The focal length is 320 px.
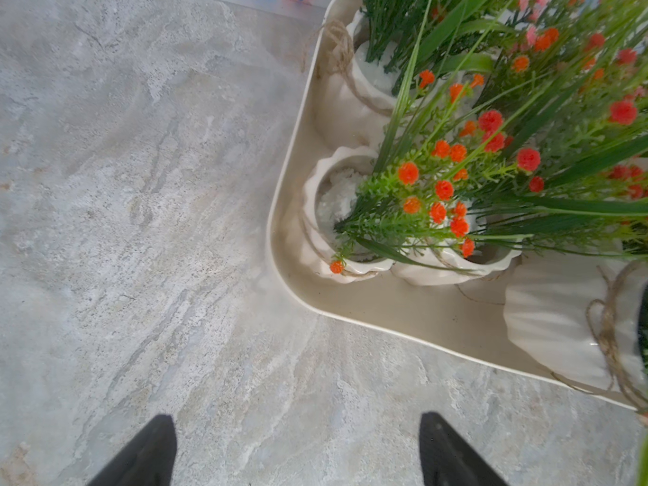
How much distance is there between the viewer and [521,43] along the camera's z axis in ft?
0.652

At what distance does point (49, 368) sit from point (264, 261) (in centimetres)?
17.3

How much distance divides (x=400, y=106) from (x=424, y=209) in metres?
0.069

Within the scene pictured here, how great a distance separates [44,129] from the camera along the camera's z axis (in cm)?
23.8

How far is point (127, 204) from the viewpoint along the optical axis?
24.8 cm

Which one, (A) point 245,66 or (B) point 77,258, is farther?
(A) point 245,66

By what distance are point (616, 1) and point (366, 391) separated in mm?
287

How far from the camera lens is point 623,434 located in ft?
1.179

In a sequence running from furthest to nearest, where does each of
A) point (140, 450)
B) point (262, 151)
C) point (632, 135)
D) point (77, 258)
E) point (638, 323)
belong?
point (262, 151) → point (77, 258) → point (638, 323) → point (632, 135) → point (140, 450)

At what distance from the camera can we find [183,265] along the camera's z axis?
253 millimetres

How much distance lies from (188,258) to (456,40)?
0.244m

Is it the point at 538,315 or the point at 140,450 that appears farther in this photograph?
the point at 538,315

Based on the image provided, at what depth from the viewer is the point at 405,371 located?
11.69 inches

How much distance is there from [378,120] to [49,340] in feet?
0.958

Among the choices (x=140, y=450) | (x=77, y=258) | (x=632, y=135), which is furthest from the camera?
(x=77, y=258)

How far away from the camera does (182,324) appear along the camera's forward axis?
24.6cm

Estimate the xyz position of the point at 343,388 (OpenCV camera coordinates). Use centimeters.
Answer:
(1.6, 11.8, 27.7)

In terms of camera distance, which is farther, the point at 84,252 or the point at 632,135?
the point at 84,252

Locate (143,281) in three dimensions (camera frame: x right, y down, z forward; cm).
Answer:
(-14.4, 2.9, 24.2)

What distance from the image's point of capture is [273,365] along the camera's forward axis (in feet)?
0.861

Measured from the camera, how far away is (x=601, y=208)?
0.582 ft

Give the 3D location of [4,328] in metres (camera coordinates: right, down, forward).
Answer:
(-0.230, 0.058, 0.209)

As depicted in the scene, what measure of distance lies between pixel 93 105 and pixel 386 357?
0.326 meters
